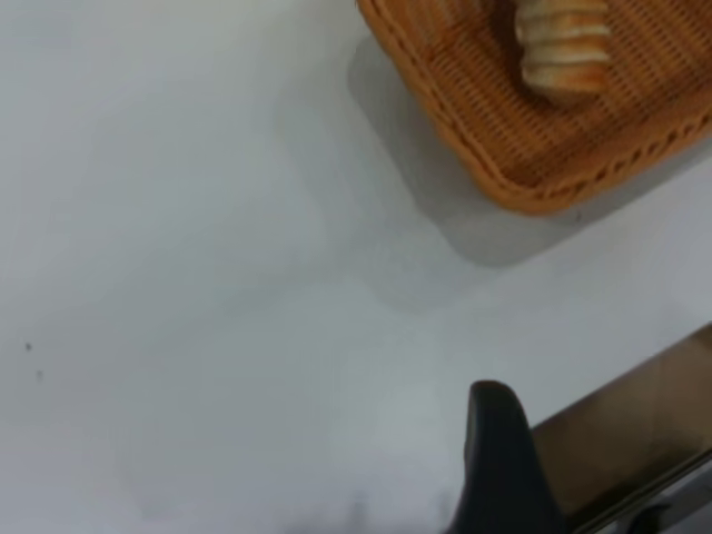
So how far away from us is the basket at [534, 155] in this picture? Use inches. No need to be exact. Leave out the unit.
18

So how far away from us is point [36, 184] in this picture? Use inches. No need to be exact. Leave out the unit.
19

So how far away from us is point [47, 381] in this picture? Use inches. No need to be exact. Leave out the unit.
17

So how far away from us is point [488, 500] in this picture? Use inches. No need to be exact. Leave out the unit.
3

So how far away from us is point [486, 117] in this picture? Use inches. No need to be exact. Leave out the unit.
19

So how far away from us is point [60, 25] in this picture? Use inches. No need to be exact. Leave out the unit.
20

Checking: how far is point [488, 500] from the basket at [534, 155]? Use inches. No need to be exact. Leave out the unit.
16

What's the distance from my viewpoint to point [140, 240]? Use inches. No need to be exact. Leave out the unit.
18

